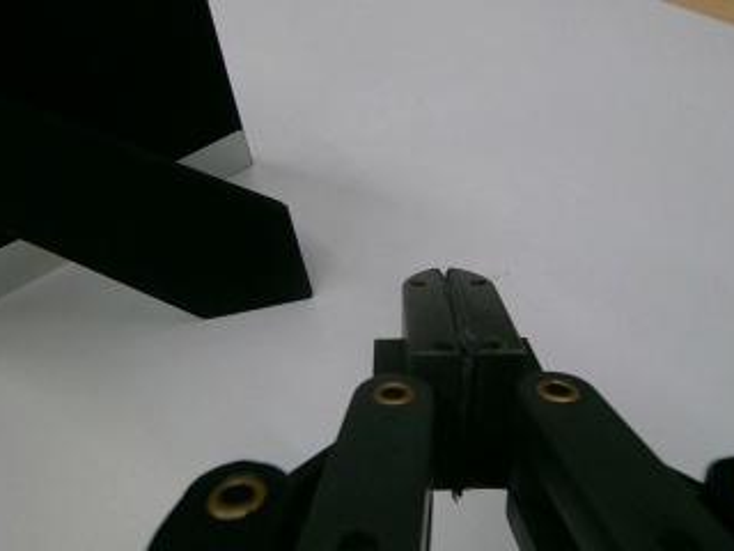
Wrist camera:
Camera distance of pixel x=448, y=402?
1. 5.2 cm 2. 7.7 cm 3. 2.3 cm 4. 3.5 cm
2
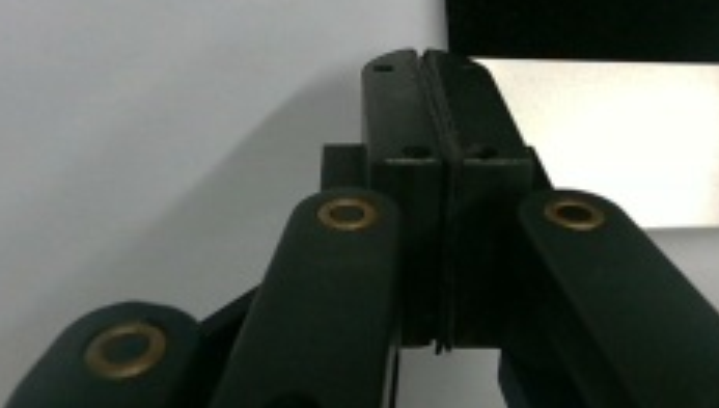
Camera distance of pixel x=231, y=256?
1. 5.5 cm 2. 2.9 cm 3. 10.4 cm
3
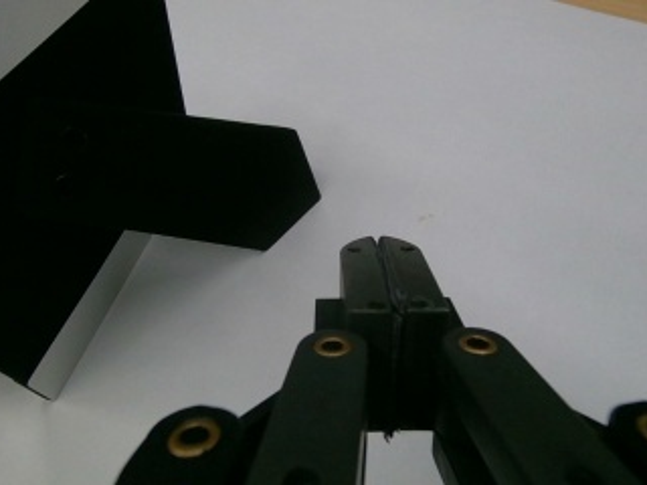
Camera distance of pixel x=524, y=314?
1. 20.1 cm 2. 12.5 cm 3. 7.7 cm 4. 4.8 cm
1
